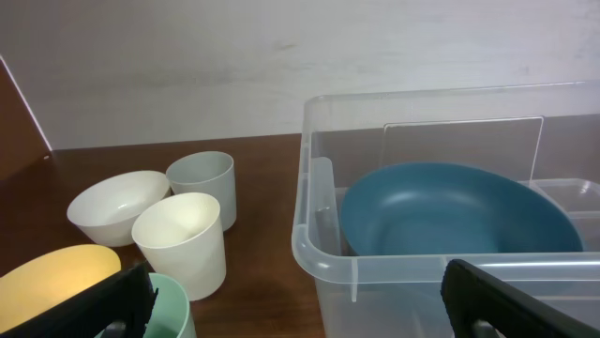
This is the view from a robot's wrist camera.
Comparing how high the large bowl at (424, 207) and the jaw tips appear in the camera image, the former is higher.
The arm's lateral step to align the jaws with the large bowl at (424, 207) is 14 cm to the right.
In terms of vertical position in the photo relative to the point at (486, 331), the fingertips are further up.
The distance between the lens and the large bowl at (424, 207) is 35 cm.
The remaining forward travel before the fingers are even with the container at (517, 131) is 28 cm.
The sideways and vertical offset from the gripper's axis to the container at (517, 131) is 27 cm to the right and 5 cm down.
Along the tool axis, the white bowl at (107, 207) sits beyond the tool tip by 27 cm.
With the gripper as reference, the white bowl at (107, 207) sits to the left.
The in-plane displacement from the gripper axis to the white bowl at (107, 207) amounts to 26 cm to the left and 15 cm down.
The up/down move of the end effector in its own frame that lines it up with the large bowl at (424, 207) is 12 cm down.
